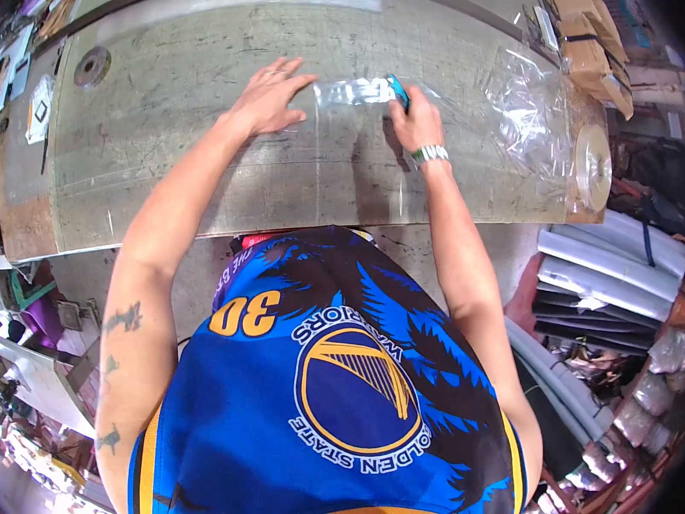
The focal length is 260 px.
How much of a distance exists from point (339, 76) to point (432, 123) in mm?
203

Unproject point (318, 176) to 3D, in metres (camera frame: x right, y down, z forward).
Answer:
(-0.043, -0.145, 0.457)

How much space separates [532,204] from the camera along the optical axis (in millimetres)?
611

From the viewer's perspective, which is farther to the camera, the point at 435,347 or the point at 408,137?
the point at 408,137

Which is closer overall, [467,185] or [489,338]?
[489,338]

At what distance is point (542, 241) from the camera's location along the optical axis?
64.88 inches

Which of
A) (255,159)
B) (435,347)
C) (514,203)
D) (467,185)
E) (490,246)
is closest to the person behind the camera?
(435,347)

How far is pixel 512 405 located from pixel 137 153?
2.236ft

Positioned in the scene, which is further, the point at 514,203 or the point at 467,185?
the point at 514,203

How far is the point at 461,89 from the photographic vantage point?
461 millimetres

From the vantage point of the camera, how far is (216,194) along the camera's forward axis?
0.419 meters

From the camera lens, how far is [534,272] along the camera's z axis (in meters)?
1.848

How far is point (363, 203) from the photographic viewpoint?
497 millimetres

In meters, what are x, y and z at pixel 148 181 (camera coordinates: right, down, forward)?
(-0.352, -0.137, 0.369)

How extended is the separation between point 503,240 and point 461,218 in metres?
1.592

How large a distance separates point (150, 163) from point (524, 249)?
2.216m

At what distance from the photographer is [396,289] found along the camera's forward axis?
301mm

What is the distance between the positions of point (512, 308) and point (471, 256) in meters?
2.152

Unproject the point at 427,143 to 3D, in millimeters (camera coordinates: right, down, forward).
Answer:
(125, -165, 345)

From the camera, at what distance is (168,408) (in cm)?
13.2

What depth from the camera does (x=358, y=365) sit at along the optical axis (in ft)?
0.596

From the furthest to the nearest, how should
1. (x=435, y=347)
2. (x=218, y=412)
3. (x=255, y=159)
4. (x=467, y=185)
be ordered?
(x=467, y=185)
(x=255, y=159)
(x=435, y=347)
(x=218, y=412)

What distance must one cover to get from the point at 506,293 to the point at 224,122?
218.7cm
